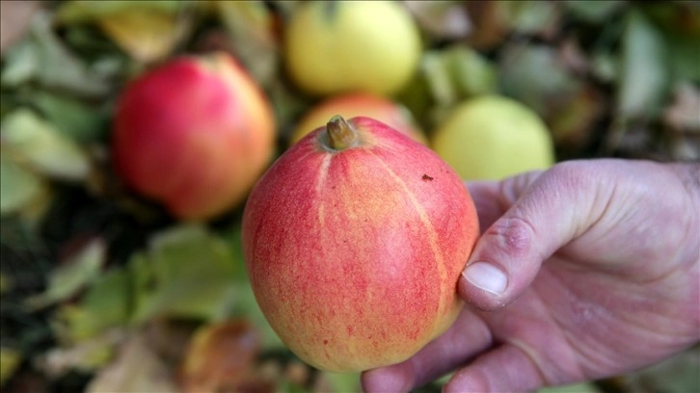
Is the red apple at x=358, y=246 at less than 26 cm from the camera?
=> Nope.
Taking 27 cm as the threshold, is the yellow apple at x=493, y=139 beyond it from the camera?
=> Yep.
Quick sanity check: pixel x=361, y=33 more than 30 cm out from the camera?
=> Yep.
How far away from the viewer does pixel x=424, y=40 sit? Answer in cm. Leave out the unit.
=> 66.3
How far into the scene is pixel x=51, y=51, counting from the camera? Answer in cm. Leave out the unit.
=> 57.5
